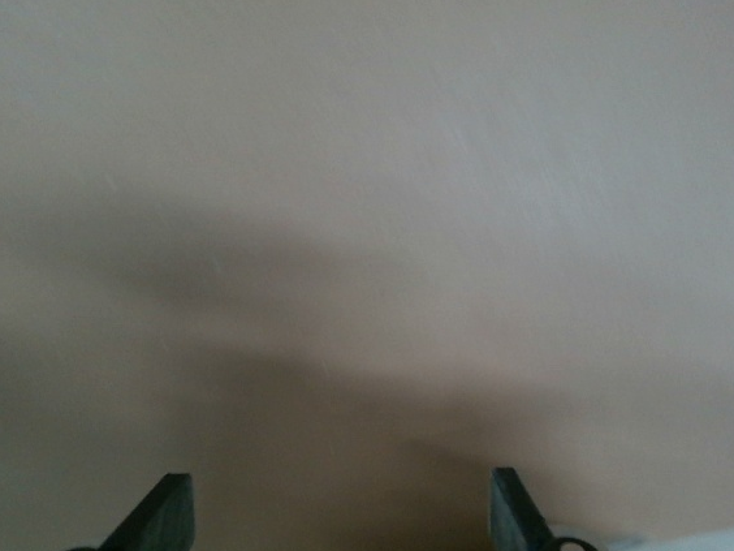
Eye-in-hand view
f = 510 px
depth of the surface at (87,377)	27 centimeters.
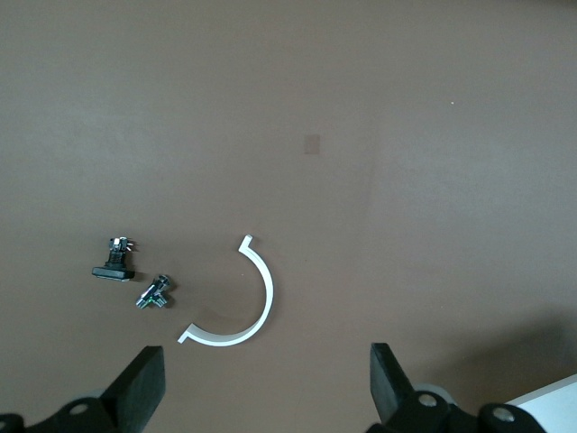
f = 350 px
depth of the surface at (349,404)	54 centimeters.
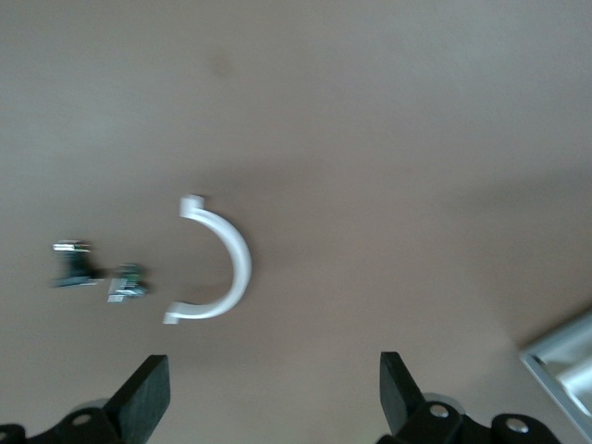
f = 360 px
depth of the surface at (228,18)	40 centimeters.
